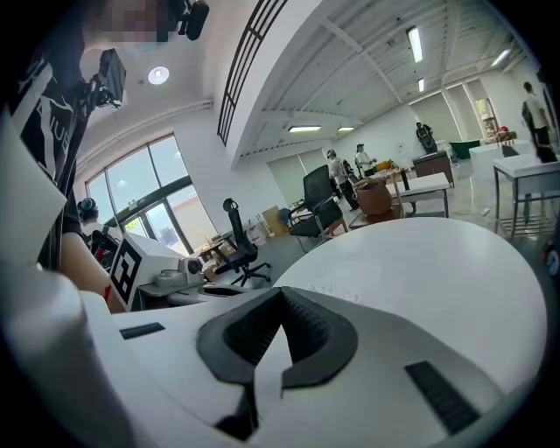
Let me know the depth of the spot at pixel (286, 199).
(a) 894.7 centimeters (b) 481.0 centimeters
b
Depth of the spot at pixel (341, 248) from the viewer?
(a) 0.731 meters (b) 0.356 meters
b
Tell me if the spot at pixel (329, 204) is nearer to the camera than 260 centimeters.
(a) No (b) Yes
b
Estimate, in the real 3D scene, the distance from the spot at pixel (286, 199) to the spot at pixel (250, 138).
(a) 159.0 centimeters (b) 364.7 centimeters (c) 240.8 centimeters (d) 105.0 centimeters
c
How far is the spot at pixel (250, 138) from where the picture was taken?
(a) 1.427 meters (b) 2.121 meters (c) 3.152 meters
c
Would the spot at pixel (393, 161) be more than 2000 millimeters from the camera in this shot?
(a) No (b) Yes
b
